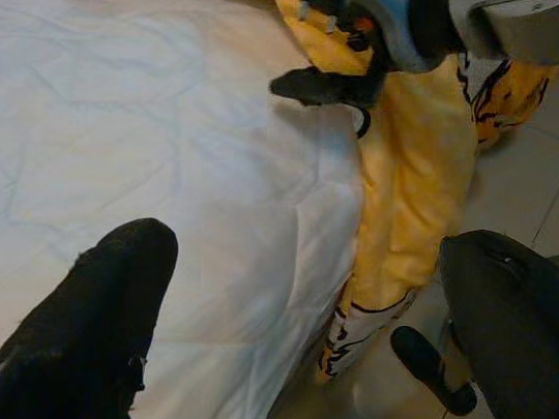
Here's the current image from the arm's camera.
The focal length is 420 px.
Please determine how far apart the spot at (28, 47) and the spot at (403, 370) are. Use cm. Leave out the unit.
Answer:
79.4
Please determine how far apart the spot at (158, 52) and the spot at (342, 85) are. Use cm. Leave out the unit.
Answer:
18.1
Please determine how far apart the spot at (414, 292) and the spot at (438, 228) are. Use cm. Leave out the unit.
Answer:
8.3
